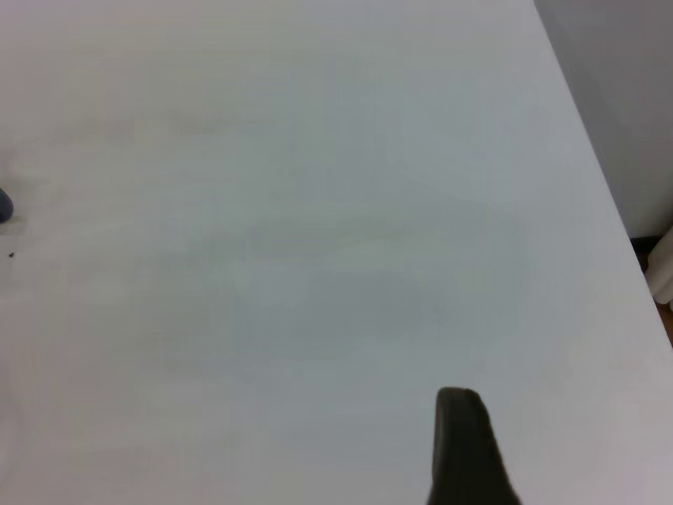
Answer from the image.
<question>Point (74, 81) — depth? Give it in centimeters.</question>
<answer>61.9</answer>
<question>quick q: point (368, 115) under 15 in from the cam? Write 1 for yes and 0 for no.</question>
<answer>0</answer>
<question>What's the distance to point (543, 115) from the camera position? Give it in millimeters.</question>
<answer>608</answer>
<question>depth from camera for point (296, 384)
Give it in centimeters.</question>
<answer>48.3</answer>
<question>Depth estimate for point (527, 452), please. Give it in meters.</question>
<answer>0.462</answer>
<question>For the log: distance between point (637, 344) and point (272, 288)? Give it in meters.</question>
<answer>0.290</answer>
